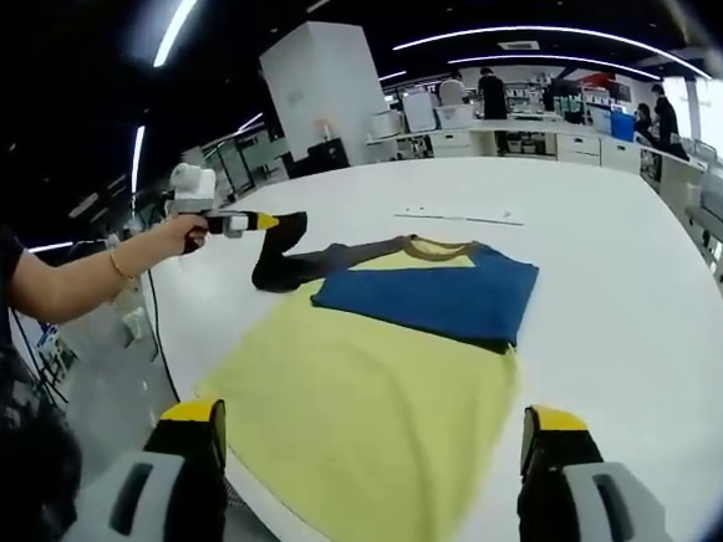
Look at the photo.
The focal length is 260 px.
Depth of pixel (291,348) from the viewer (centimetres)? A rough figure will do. Pixel (291,348) has a depth from the camera of 33 cm.
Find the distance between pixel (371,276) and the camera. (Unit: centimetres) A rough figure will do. In camera coordinates, pixel (371,276) has a depth of 41 cm.
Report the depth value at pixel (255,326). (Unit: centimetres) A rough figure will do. The estimated depth of pixel (255,326) from the camera is 39 cm.
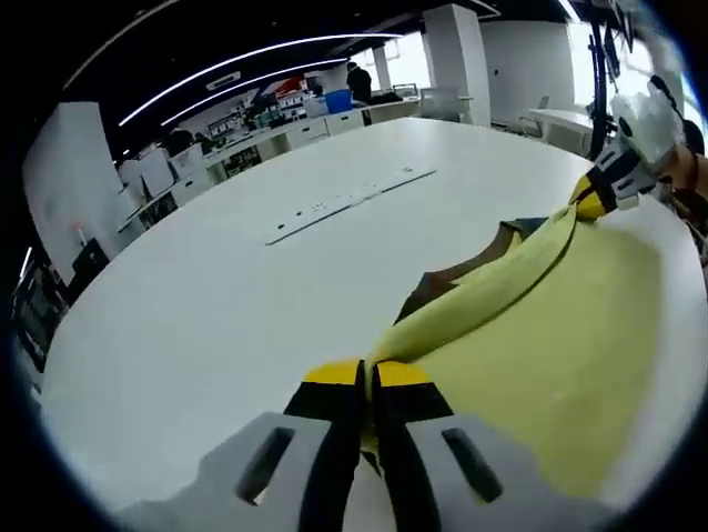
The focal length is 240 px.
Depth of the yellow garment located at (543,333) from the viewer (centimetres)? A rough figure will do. The yellow garment located at (543,333) has a depth from the camera of 12 cm.
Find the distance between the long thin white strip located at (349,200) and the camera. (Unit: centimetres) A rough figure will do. In camera coordinates, the long thin white strip located at (349,200) has a depth of 33 cm.
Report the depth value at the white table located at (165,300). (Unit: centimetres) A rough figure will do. The estimated depth of the white table located at (165,300) from the camera is 26 cm.
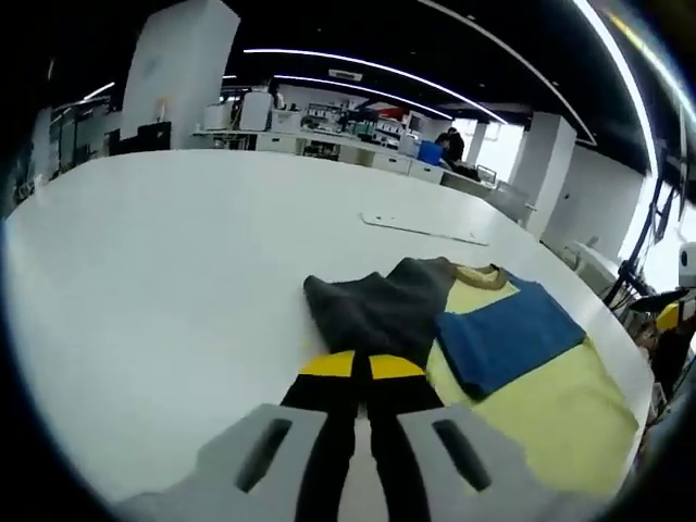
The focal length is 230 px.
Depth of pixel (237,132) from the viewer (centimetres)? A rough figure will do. Pixel (237,132) has a depth from the camera of 169 cm.
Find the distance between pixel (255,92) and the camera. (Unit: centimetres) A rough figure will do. In camera coordinates, pixel (255,92) has a depth of 155 cm.
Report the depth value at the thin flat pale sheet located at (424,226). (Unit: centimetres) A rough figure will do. The estimated depth of the thin flat pale sheet located at (424,226) from the camera is 45 cm.
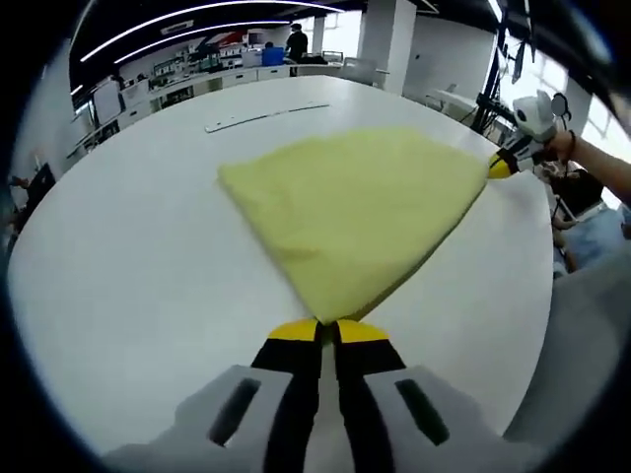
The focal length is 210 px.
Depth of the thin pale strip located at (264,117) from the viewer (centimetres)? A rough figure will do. The thin pale strip located at (264,117) has a depth from the camera of 36 cm.
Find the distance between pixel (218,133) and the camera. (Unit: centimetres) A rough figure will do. In camera coordinates, pixel (218,133) has a depth of 32 cm.
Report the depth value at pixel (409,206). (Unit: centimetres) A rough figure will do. The estimated depth of pixel (409,206) from the camera is 20 cm.
